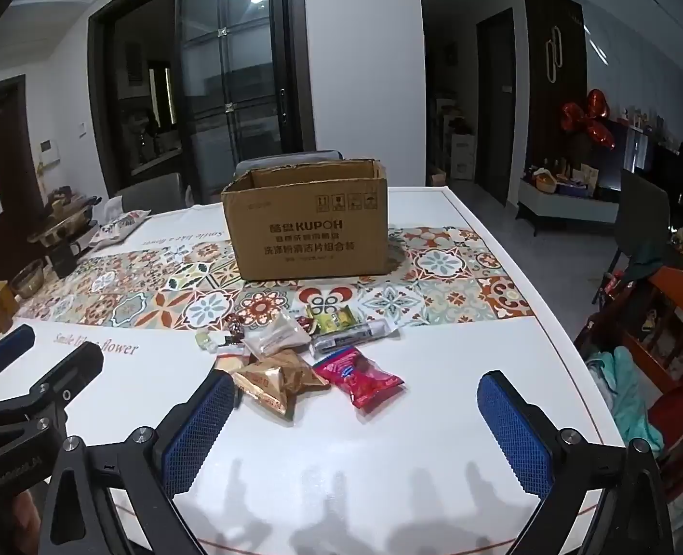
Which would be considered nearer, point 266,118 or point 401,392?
point 401,392

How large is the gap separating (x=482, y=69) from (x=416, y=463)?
3882 mm

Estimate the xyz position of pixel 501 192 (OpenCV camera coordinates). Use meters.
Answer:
(1.702, -0.925, 2.773)

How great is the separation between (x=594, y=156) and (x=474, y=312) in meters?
2.88

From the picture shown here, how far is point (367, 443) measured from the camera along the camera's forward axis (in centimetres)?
23.8

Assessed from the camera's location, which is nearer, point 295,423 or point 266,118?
point 295,423

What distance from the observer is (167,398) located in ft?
0.94

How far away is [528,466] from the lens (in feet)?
0.20

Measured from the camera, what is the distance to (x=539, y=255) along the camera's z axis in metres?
1.84

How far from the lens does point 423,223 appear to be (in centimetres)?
61.3

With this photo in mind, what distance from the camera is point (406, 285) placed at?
0.43 meters

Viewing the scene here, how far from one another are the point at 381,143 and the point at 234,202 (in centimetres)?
130.8

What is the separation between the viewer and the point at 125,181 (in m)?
1.74

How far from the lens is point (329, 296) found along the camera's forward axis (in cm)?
42.7

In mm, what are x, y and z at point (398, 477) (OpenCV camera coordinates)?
(46, 168, 207)

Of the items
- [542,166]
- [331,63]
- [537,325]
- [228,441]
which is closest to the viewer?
[228,441]

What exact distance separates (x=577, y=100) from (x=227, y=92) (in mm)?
2786

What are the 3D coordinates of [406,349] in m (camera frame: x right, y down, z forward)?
(0.074, 0.083, 0.329)

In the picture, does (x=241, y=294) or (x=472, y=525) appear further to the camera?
(x=241, y=294)

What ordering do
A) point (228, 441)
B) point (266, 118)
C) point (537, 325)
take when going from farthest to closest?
point (266, 118) → point (537, 325) → point (228, 441)

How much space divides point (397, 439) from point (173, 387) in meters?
0.26

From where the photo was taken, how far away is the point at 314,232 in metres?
0.42

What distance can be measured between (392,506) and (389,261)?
374mm
